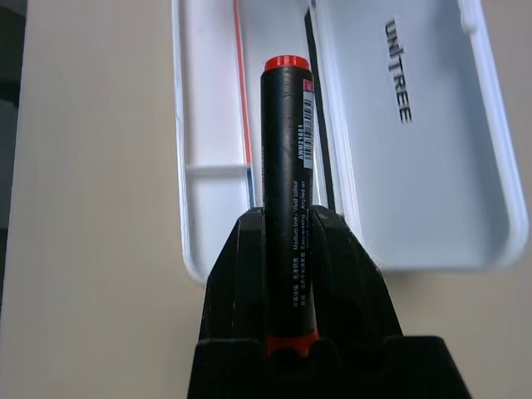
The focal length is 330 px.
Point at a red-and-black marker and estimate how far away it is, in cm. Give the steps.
Position in the image: (287, 86)
Endpoints: (263, 205), (310, 205)
Apparent size = 310 - 263 = 47 px
Physical size: about 1.6 cm
Distance = focal length * physical size / apparent size = 330 * 1.6 / 47 = 11.2 cm
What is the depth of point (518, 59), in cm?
23.8
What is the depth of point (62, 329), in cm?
16.4
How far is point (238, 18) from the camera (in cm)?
20.5
